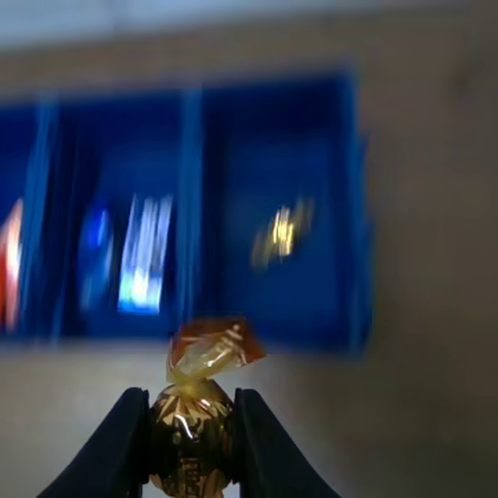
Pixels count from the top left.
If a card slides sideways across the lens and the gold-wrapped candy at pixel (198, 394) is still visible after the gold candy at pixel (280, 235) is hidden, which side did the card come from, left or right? right
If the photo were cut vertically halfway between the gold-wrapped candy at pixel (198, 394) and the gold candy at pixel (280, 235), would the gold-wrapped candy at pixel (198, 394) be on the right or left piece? left
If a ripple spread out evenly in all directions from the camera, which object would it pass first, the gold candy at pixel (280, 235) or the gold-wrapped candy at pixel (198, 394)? the gold-wrapped candy
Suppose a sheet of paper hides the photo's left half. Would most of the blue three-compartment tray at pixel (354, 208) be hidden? no
